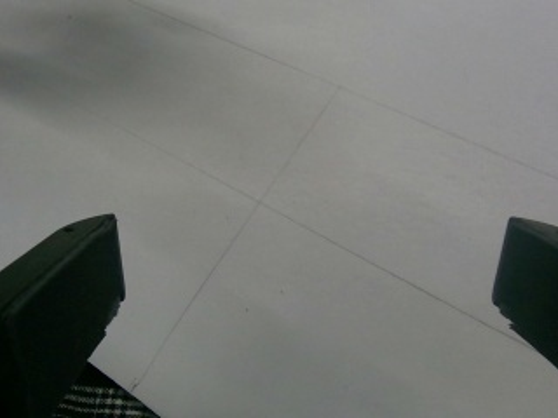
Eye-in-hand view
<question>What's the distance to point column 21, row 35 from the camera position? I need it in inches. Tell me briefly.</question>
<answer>From the lens, point column 21, row 35 is about 10.4 in away.</answer>
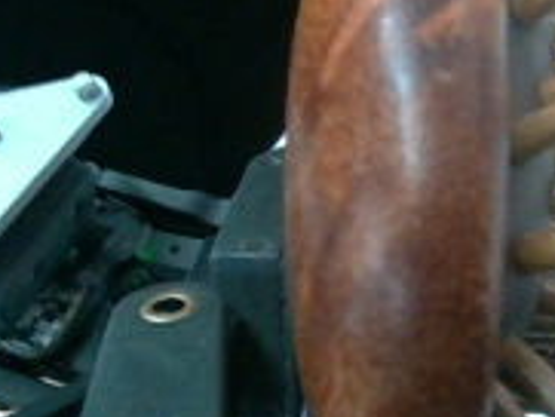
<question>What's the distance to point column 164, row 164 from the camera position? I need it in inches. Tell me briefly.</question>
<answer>From the lens, point column 164, row 164 is about 51.0 in away.</answer>
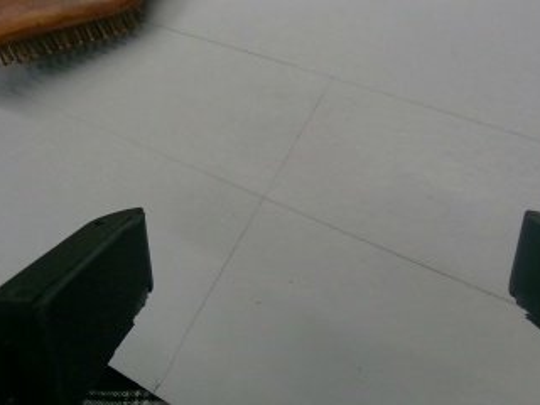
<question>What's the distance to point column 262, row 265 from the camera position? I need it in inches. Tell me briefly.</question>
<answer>From the lens, point column 262, row 265 is about 7.5 in away.</answer>
